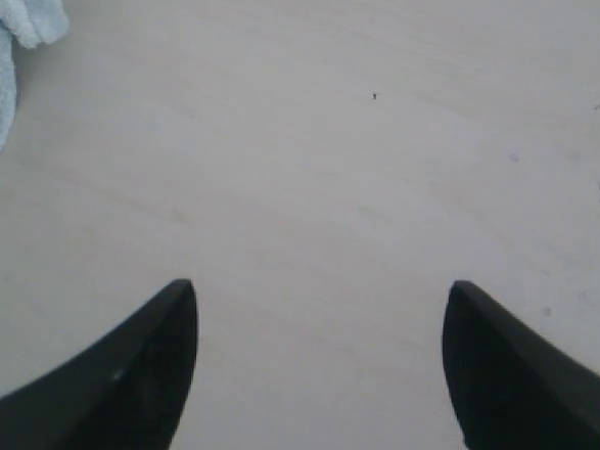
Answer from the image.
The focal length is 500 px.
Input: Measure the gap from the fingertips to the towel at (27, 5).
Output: approx 10.2 inches
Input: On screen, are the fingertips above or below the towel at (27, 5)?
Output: below
